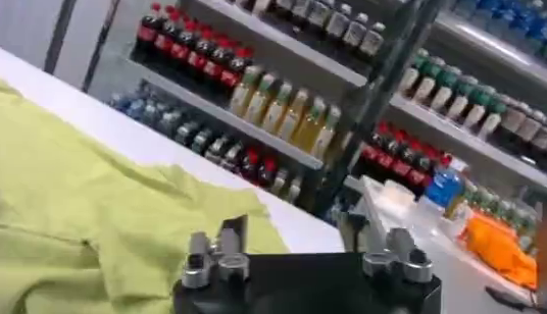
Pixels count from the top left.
Estimate the camera's range to the T-shirt at <69, 214>.
Options: 0.19 metres | 0.32 metres
Answer:
0.32 metres
Estimate the extra distance from the camera to pixel <99, 82> compared with pixel <335, 111>.
Options: 0.23 metres | 0.33 metres
Answer:
0.23 metres
Pixel <496, 6>: more than 3 metres from the lens or not?
Options: No | Yes
Answer:
No
What's the range from the camera to pixel <152, 96>?
Options: 1.55 metres | 0.89 metres | 0.51 metres | 2.69 metres
Answer:
1.55 metres
What is the true 3D distance from the T-shirt at <69, 214> to pixel <496, 6>?
Options: 0.84 metres | 1.46 metres
Answer:
1.46 metres
